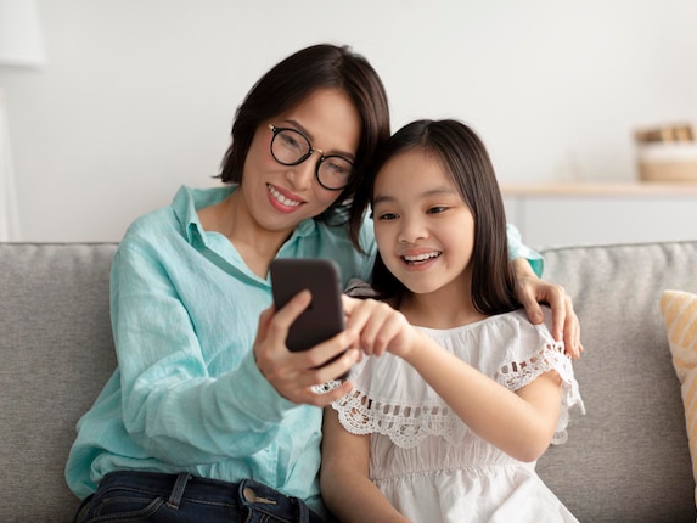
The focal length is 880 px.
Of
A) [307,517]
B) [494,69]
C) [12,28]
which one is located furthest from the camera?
[494,69]

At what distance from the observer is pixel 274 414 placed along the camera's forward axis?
1166 millimetres

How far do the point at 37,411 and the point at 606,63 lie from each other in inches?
119

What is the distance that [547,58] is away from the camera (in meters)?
3.78

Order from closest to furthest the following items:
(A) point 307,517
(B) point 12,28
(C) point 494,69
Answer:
(A) point 307,517 → (B) point 12,28 → (C) point 494,69

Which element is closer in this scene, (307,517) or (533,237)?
(307,517)

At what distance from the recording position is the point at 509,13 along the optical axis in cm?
373

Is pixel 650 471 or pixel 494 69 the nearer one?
pixel 650 471

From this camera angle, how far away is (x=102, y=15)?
346 cm

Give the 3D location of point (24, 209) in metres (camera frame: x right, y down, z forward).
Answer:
(-1.29, -0.21, 3.51)

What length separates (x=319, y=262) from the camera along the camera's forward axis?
1033 mm

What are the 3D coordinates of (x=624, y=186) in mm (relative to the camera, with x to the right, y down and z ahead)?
(1060, -287, 3396)

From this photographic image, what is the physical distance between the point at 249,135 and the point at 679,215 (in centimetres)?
230

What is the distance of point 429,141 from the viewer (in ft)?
4.99

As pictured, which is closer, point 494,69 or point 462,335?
point 462,335

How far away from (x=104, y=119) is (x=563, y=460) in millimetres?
2500

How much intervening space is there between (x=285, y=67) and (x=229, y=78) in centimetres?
202

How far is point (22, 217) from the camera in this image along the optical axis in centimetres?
350

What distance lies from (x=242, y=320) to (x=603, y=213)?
7.46 ft

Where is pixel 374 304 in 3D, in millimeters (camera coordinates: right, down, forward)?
(33, 56, 1151)

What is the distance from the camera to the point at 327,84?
5.14 feet

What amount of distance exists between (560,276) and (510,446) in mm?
516

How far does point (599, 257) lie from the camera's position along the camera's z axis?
1.79 m
